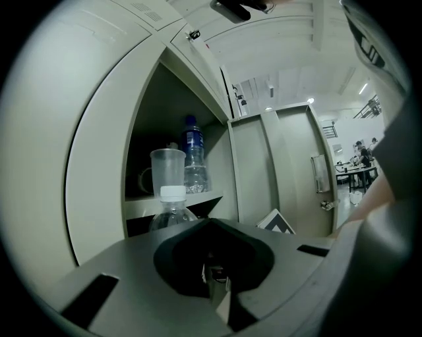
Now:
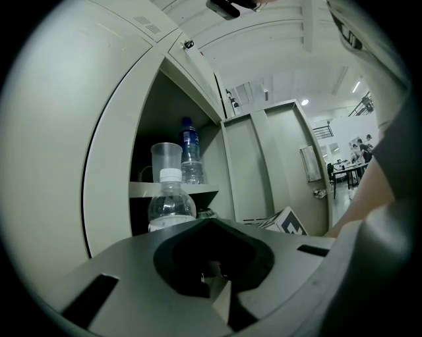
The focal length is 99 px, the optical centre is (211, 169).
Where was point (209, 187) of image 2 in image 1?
[213, 194]
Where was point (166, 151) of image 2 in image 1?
[168, 157]
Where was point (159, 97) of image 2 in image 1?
[160, 92]
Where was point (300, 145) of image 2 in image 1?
[311, 153]
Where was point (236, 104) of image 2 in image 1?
[243, 102]
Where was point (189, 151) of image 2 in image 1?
[193, 154]
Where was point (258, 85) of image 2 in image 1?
[264, 82]
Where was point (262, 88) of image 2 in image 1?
[268, 84]
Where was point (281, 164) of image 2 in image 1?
[291, 172]
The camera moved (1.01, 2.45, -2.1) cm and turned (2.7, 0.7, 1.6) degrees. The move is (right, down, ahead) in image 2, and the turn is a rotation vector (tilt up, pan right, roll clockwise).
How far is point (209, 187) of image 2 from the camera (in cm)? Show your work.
Match in image 1: (213, 194)
Lens distortion: small
With the camera's turn undone = (213, 194) rotated by (-2.7, -0.7, -1.6) degrees = (213, 199)
Parallax in y = 199 - 187 = 12 px
Pixels from centre = 199 - 169 = 30 px
Depth = (focal length · move down - pixels from centre · move ahead) / parallax = (99 · 2.45 - 30 · (-2.1)) / 12 = (242.55 - (-63)) / 12 = 305.55 / 12 = 25.5 cm
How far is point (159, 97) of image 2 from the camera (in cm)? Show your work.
Match in image 1: (160, 92)
Lens distortion: too large to triangulate
Depth by eye ≈ 21.0 cm
